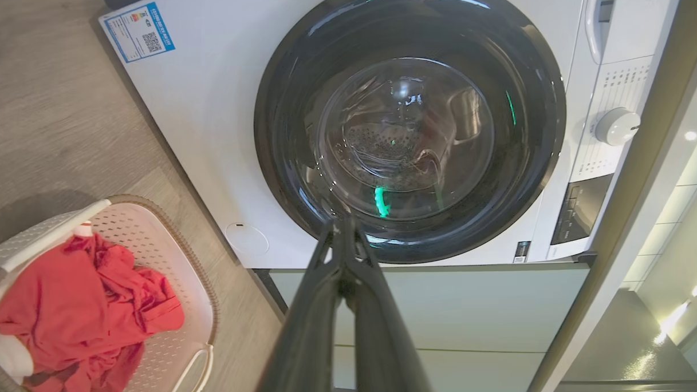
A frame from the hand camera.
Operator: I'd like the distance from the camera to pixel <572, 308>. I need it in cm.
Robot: 67.4 centimeters
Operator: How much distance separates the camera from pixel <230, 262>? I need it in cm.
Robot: 75.1 centimeters
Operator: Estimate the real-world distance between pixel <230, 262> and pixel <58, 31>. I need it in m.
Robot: 0.570 meters
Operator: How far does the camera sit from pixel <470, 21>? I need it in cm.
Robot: 31.7 centimeters
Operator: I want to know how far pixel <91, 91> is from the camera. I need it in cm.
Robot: 43.8 centimeters
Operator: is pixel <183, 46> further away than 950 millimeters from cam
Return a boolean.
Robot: false
